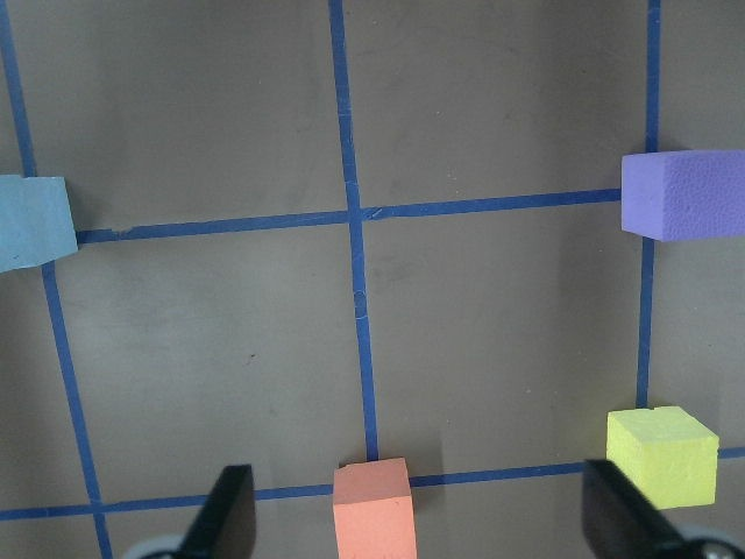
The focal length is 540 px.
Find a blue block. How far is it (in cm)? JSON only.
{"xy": [37, 232], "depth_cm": 37.6}
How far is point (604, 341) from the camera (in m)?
0.457
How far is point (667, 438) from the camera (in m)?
0.419
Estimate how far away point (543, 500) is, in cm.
48.7
